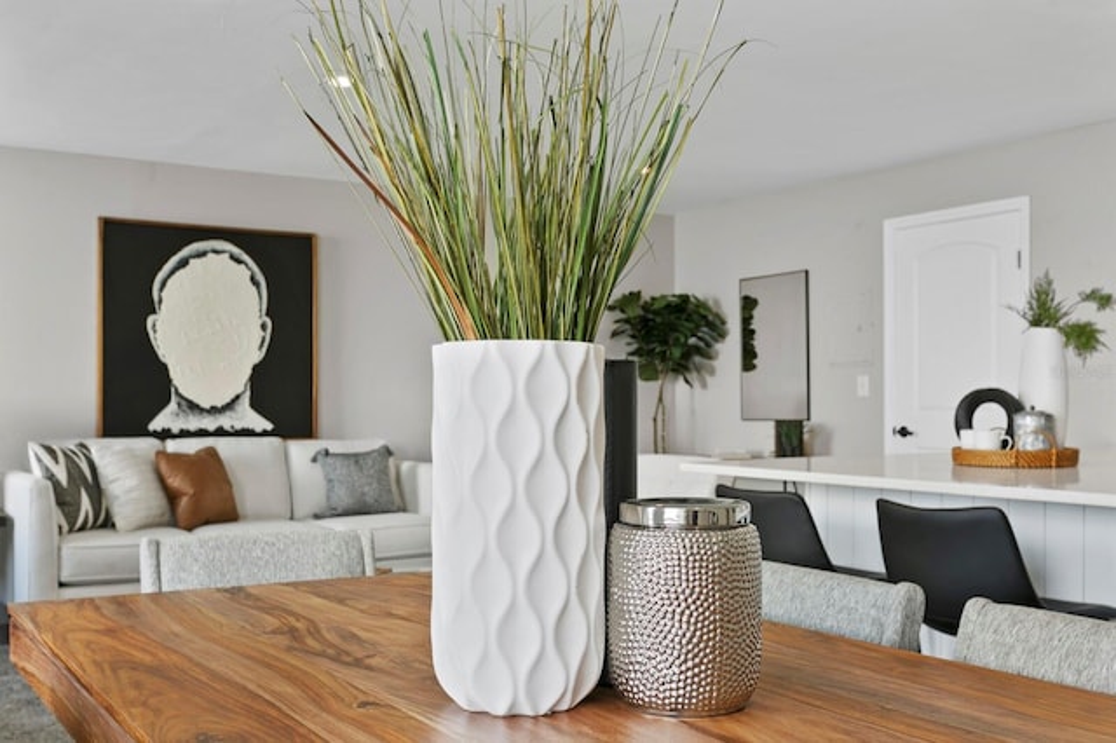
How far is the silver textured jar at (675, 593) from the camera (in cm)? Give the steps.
Edge pixels: (686, 497), (686, 716)
Physical size: about 18.8 cm
Size in pixels = 716 - 497 = 219 px
Focal length: about 1160 px
Depth = focal length * physical size / size in pixels = 1160 * 18.8 / 219 = 99.6 cm
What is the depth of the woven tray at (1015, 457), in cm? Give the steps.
Edge pixels: (951, 457), (1079, 458)
Physical size: about 37.5 cm
Size in pixels = sqrt((1079 - 951)^2 + (458 - 457)^2) = 128 px
Depth = focal length * physical size / size in pixels = 1160 * 37.5 / 128 = 339.8 cm
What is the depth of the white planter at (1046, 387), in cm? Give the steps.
Edge pixels: (1059, 331), (1058, 444)
Physical size: about 34.6 cm
Size in pixels = sqrt((1059 - 1058)^2 + (444 - 331)^2) = 113 px
Depth = focal length * physical size / size in pixels = 1160 * 34.6 / 113 = 355.2 cm
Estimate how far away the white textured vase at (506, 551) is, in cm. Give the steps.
Edge pixels: (520, 339), (520, 717)
Physical size: about 33.3 cm
Size in pixels = 717 - 339 = 378 px
Depth = focal length * physical size / size in pixels = 1160 * 33.3 / 378 = 102.2 cm
